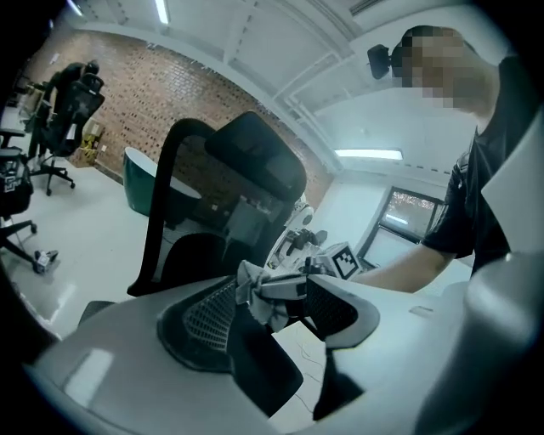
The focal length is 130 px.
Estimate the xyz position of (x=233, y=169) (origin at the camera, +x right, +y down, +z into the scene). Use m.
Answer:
(-0.117, -0.142, 0.367)

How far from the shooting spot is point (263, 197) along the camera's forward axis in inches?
18.23

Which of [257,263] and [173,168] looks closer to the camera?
[173,168]

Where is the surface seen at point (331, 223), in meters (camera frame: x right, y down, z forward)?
(1.339, 0.170, 2.772)

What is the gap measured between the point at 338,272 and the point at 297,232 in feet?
8.536

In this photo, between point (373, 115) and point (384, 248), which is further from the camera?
point (384, 248)

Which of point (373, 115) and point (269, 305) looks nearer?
point (269, 305)

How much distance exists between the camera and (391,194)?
83.81 inches

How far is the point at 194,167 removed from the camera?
0.969ft

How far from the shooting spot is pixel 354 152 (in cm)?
182.2

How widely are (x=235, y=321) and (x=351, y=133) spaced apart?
2.972 meters

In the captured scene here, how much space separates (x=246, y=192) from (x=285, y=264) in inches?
96.90

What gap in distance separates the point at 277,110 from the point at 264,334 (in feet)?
9.671

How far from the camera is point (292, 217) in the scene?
165.6cm

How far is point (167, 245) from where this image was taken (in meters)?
0.287

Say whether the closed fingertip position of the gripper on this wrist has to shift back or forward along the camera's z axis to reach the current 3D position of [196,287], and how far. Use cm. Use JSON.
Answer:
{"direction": "back", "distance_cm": 3.2}

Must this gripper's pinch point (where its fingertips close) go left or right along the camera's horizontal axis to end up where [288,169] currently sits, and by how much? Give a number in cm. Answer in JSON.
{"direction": "right", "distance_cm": 4.9}

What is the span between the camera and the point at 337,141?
231.8cm

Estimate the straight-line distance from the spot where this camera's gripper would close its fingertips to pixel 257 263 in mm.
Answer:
436

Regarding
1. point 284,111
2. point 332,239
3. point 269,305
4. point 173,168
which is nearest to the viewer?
point 269,305

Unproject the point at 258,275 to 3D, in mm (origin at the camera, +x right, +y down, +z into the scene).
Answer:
(-23, 101, 207)

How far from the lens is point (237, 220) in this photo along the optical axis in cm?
42.2

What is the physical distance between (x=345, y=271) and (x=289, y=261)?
250.7 centimetres

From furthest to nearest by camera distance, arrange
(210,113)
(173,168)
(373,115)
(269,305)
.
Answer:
(210,113)
(373,115)
(173,168)
(269,305)

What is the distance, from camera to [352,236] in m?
2.295

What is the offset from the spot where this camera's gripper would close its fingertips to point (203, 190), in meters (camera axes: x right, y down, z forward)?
(-0.198, -0.125, 0.219)

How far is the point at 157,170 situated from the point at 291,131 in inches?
107.87
